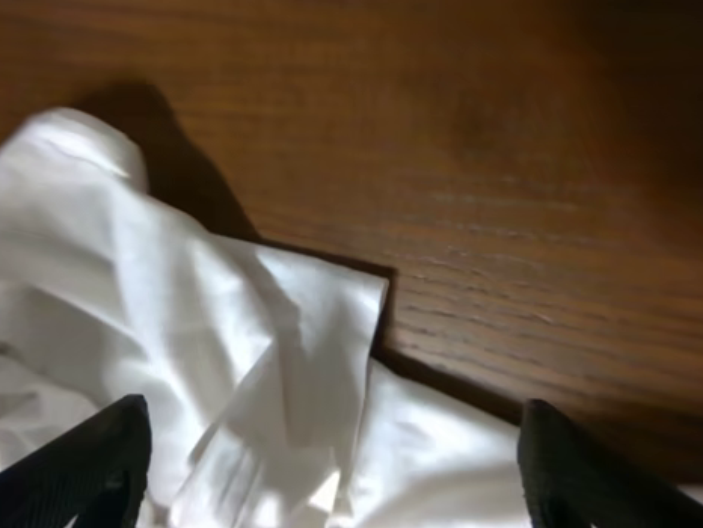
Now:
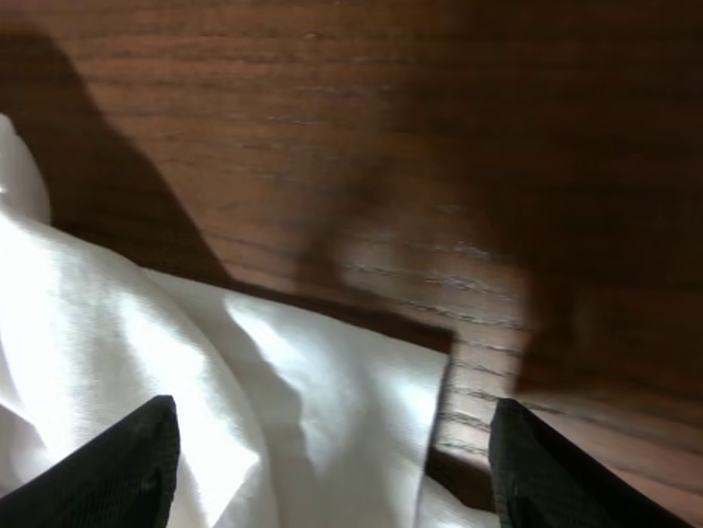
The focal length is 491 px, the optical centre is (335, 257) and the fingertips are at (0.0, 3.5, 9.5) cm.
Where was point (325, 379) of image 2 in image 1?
[315, 297]
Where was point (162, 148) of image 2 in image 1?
[222, 156]
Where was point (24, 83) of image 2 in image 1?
[136, 115]
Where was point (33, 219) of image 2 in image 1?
[144, 193]
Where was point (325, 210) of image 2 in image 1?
[320, 195]
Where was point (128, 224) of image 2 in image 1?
[198, 203]
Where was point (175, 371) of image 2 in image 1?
[225, 289]
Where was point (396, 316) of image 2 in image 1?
[361, 259]
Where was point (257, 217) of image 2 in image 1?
[278, 199]
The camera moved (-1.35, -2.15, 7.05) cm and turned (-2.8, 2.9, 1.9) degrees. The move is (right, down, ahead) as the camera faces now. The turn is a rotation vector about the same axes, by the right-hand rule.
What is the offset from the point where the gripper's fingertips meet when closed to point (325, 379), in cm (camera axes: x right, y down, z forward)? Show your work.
In image 1: (315, 297)
Lens distortion: small
Without the rotation = (315, 297) rotated by (2.8, -2.9, -1.9) degrees = (291, 274)
Parallax in y = 274 - 379 = -105 px
Pixels from centre = 274 - 257 = 17 px
Depth = (focal length * move down - pixels from centre * move ahead) / parallax = (491 * (-2.15) - 17 * 7.05) / (-105) = (-1055.65 - 119.85) / (-105) = -1175.5 / (-105) = 11.2 cm
Right of the camera = (x - centre x) * depth / focal length = (325 - 335) * 11.2 / 491 = -0.2 cm
Down from the camera = (y - centre y) * depth / focal length = (379 - 257) * 11.2 / 491 = 2.8 cm
From the fingertips = (right, down, depth) - fingertips = (-0.2, 2.8, 11.2) - (0.0, 3.5, 9.5) = (-0.2, -0.7, 1.7) cm
Between the fingers? no
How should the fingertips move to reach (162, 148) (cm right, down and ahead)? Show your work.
In image 1: (222, 156)
Lens distortion: small
Without the rotation = (222, 156) rotated by (2.8, -2.9, -1.9) degrees = (190, 134)
Parallax in x = 190 - 162 = 28 px
Pixels from centre = 190 - 335 = -145 px
Depth = (focal length * move right - pixels from centre * move ahead) / parallax = (491 * (-1.35) - (-145) * 7.05) / 28 = (-662.85 - (-1022.25)) / 28 = 359.4 / 28 = 12.8 cm
Right of the camera = (x - centre x) * depth / focal length = (162 - 335) * 12.8 / 491 = -4.5 cm
Down from the camera = (y - centre y) * depth / focal length = (148 - 257) * 12.8 / 491 = -2.8 cm
From the fingertips = (right, down, depth) - fingertips = (-4.5, -2.8, 12.8) - (0.0, 3.5, 9.5) = (-4.5, -6.3, 3.3) cm
Between the fingers? no
